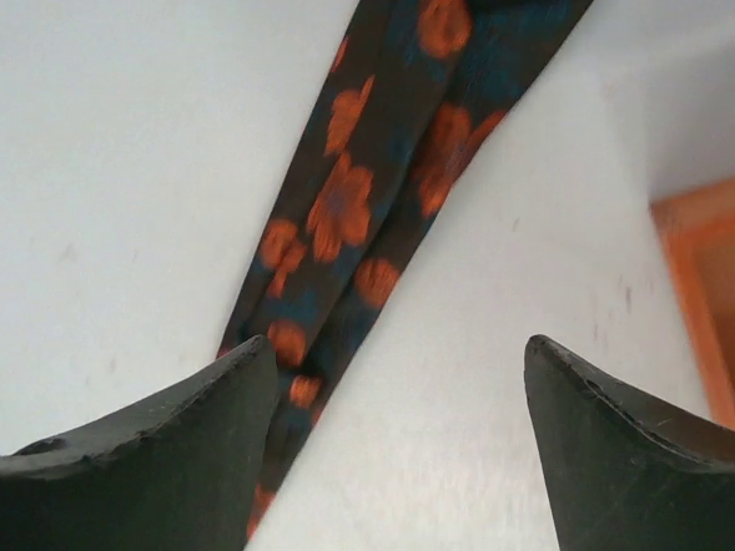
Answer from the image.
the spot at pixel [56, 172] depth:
30cm
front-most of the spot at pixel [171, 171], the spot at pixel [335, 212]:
The spot at pixel [335, 212]
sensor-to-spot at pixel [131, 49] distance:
26cm
